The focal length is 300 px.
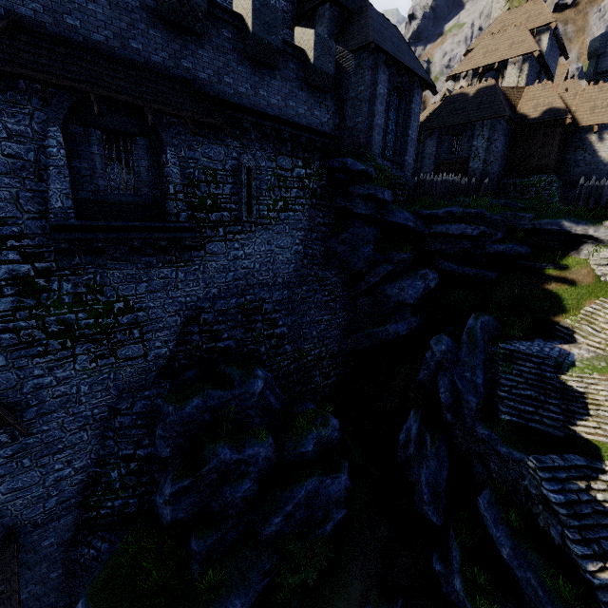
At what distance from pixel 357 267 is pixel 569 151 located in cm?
2146

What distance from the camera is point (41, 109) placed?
26.6 ft

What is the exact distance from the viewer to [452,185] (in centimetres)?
2103

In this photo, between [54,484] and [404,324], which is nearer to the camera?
[54,484]

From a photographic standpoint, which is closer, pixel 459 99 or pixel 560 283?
pixel 560 283

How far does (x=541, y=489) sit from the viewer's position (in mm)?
10289

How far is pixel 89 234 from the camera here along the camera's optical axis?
9.05 m

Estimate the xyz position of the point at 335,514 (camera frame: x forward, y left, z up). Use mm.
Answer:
(12164, -1273, -8420)

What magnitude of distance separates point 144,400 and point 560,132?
30933mm

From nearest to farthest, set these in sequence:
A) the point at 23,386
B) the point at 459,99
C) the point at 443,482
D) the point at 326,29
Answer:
the point at 23,386
the point at 443,482
the point at 326,29
the point at 459,99

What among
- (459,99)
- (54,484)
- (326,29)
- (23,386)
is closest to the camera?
(23,386)

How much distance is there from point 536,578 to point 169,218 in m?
16.7

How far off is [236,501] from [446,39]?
107012 mm

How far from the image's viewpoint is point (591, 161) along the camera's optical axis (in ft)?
75.8

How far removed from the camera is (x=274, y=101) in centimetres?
1227

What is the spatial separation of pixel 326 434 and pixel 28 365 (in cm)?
1068

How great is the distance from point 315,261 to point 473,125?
18.1 meters

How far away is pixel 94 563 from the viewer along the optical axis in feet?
35.2

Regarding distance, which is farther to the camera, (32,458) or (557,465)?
(557,465)

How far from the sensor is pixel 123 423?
11070mm

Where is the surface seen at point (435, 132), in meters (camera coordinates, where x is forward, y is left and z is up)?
(25.03, -10.83, 14.12)

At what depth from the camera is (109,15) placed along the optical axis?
831 cm

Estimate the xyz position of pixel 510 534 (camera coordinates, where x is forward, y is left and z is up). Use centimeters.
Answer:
(1041, -708, -789)
